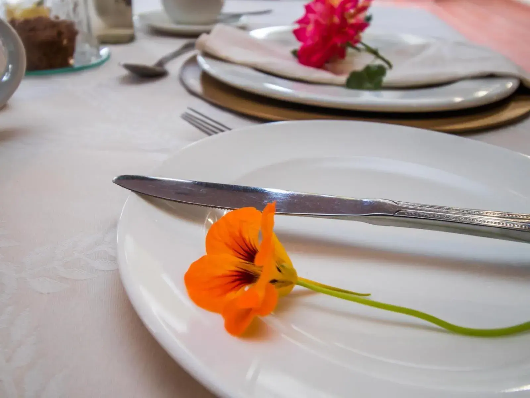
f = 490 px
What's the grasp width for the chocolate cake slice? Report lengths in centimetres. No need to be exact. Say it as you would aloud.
seven centimetres

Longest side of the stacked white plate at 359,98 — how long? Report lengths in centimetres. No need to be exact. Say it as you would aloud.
twenty-four centimetres

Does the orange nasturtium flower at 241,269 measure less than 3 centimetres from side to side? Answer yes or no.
no

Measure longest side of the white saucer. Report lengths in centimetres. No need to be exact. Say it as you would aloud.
fourteen centimetres

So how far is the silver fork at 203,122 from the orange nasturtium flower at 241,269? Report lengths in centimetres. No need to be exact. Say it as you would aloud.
eighteen centimetres

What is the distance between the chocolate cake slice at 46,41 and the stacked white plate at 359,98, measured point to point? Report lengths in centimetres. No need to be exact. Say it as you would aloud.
twenty-nine centimetres

